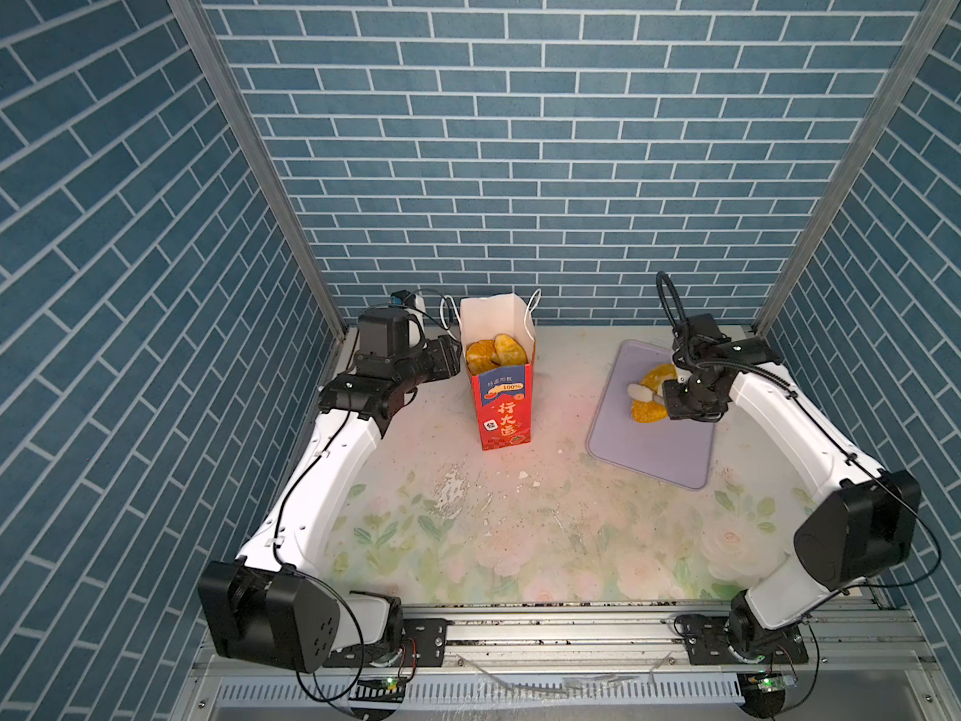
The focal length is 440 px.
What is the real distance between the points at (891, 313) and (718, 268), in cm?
39.9
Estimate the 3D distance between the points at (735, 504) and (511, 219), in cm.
79.4
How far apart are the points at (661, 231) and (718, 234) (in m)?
0.139
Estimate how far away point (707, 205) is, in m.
1.000
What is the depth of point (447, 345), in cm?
71.2
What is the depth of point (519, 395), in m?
0.874
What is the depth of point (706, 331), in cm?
67.6
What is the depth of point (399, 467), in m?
0.972
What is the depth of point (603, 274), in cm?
114.7
